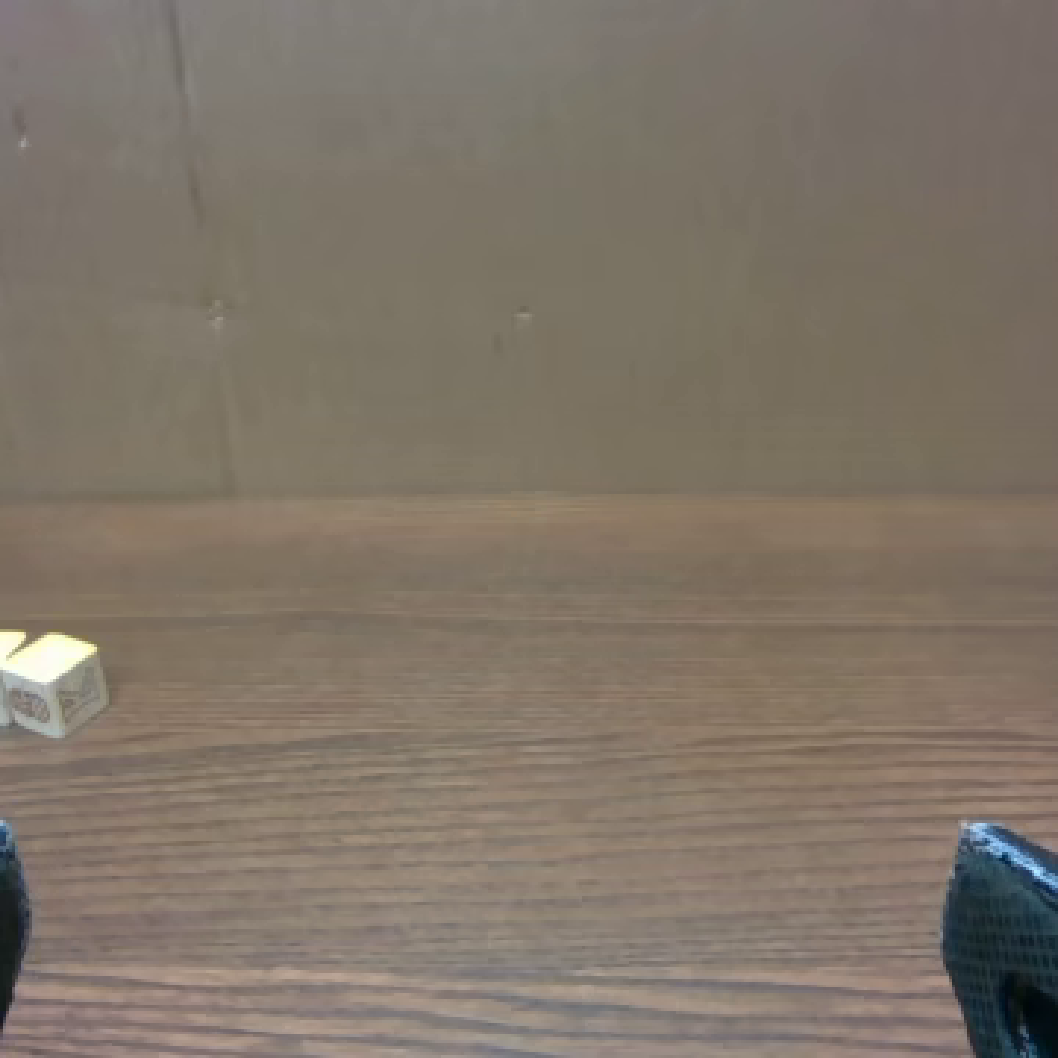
If I'm looking through this camera, how far away is the whitish block located at (54,686)? (in centimeters) A rough figure will do. Leave out the unit.
=> 40
In the real world, how wide is the whitish block located at (54,686)? (in centimeters) A rough figure will do. Leave out the unit.
=> 4
